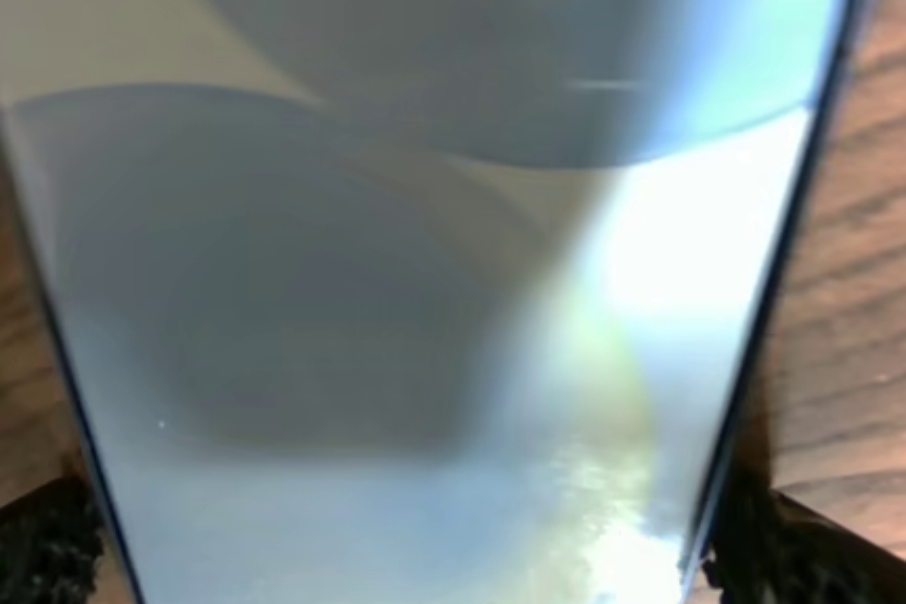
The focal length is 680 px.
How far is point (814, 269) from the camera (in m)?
0.076
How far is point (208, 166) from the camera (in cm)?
6.3
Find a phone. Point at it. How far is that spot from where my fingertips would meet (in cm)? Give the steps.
Where the fingertips would meet: at (410, 517), depth: about 9.5 cm
Phone: at (403, 137), depth: about 6.1 cm
Forward = object depth - fingertip depth = 6.1 - 9.5 = -3.4 cm
Right of the fingertips: about 0.0 cm
Down from the fingertips: about -4.6 cm
Straight-line distance = sqrt(forward^2 + right^2 + down^2) = sqrt((-3.4)^2 + 0.0^2 + (-4.6)^2) = 5.7 cm
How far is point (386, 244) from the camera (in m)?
0.066
